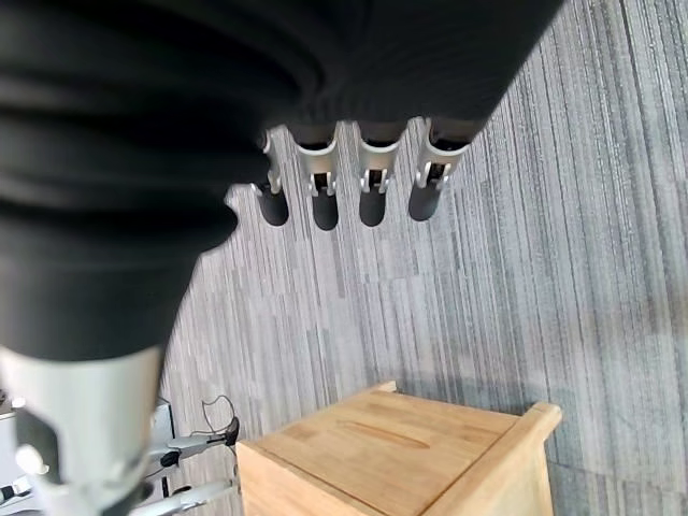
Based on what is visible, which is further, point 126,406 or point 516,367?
point 516,367

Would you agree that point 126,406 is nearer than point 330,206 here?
Yes

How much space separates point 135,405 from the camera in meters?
0.084

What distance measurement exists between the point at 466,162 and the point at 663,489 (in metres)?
0.601

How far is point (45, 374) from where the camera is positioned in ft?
0.211

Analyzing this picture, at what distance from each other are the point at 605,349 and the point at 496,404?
0.212 meters

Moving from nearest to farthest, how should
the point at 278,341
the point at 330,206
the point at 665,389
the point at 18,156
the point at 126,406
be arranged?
the point at 18,156, the point at 126,406, the point at 330,206, the point at 665,389, the point at 278,341

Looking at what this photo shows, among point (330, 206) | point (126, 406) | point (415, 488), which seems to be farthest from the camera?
point (415, 488)

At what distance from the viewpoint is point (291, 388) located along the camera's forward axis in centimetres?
114.2

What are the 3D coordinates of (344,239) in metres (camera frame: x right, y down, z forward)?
(0.044, -0.094, 0.907)

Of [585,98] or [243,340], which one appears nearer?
[585,98]

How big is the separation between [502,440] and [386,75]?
56.2 cm

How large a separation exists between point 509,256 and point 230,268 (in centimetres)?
105.8

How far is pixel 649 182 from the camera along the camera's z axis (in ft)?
1.555

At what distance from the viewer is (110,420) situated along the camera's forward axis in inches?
3.13

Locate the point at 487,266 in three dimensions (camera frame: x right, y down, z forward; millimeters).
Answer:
(300, -16, 641)

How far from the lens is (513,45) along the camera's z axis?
0.064 meters

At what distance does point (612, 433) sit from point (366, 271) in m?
0.544

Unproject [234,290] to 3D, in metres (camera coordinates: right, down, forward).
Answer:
(-0.378, 0.066, 1.376)

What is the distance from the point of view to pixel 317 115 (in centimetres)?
7.6

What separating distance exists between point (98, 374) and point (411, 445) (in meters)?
0.523

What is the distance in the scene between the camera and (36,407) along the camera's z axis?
0.067 m

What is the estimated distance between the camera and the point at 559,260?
1.835 feet
